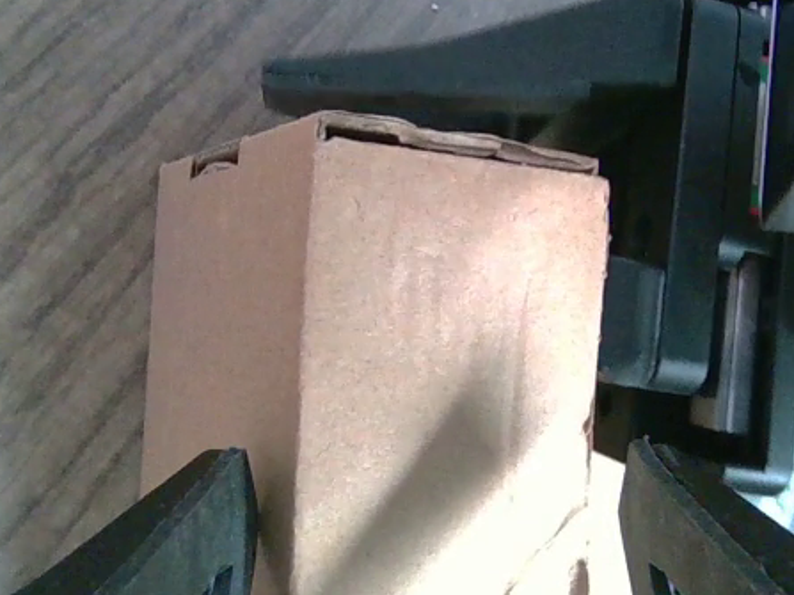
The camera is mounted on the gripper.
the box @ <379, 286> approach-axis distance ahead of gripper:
1.1cm
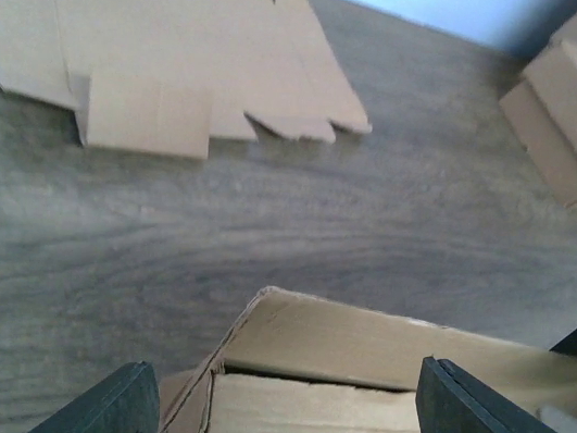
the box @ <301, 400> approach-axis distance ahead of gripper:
6.2cm
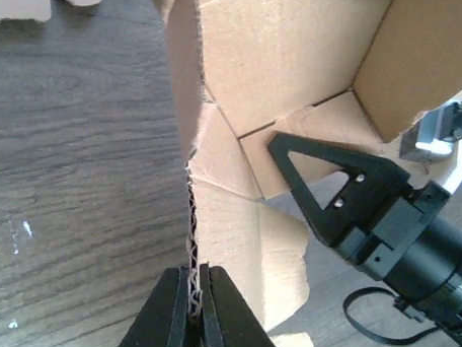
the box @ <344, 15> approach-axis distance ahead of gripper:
12.3cm
